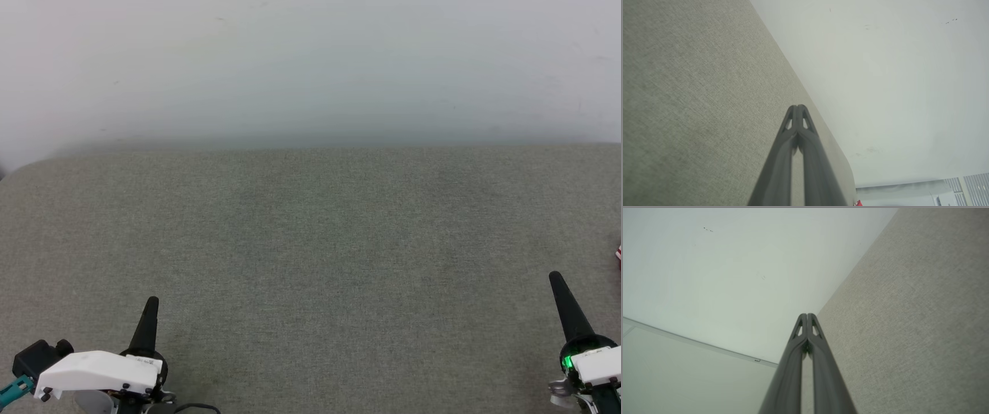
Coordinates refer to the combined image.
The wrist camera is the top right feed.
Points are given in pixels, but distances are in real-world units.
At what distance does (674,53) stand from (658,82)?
0.038 metres

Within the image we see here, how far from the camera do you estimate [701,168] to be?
0.142 metres

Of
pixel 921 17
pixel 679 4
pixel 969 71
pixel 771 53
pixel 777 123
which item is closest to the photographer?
pixel 679 4

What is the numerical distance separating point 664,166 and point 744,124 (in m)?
0.093

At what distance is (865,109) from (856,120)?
3.10 inches

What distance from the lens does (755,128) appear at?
218mm

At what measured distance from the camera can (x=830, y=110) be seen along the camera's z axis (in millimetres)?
764

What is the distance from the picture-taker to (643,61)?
121 mm

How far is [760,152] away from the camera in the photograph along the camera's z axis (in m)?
0.212

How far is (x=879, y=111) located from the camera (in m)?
0.745

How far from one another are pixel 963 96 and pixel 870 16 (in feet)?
1.915

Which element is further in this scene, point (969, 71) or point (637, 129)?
point (969, 71)

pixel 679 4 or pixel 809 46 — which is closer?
pixel 679 4

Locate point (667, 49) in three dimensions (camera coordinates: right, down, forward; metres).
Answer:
(-0.140, -0.054, 0.141)

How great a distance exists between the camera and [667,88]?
13.3 centimetres

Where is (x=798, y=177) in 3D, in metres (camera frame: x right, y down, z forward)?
(-0.014, 0.137, 0.277)

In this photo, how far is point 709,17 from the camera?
203 millimetres
